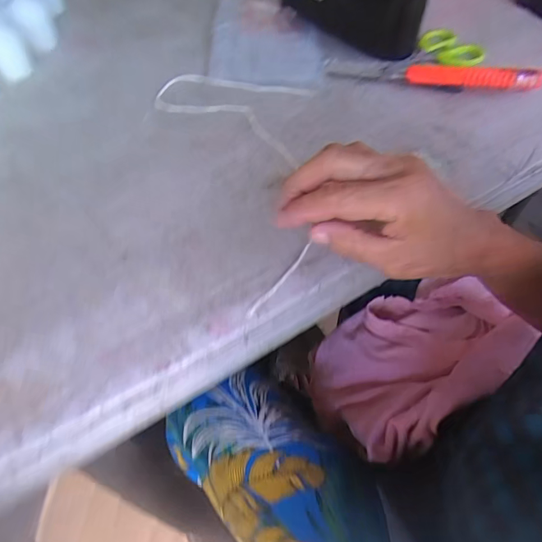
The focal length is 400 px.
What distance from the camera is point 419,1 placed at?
37.8 centimetres

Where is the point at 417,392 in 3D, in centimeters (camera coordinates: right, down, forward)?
(13.8, 11.4, 37.8)

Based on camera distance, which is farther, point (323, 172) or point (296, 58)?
point (296, 58)

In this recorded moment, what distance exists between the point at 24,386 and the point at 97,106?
0.883ft

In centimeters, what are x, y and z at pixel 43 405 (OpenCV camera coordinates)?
(-12.3, 7.3, 21.7)

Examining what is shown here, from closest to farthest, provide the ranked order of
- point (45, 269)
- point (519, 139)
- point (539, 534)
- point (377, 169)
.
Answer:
point (539, 534) < point (377, 169) < point (45, 269) < point (519, 139)

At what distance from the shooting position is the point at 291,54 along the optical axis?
0.395 meters

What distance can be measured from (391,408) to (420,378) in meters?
0.046

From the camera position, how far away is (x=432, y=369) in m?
0.398

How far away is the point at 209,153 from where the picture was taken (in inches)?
13.27

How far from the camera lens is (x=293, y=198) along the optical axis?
0.826ft

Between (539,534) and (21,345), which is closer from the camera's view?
(539,534)

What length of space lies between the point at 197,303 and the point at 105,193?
0.403ft

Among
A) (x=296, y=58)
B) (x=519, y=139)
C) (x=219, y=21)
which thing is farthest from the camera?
(x=219, y=21)

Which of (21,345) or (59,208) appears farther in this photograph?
(59,208)

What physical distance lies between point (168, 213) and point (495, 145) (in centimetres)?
28.7

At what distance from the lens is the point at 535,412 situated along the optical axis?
0.183 meters

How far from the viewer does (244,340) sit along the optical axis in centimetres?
25.3

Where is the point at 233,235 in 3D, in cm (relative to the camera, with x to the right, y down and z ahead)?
(-2.7, -2.5, 28.7)

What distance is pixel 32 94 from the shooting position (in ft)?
1.231

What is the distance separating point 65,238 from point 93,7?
0.346m

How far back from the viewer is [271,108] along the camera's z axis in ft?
1.184

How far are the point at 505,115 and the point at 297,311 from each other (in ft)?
0.932
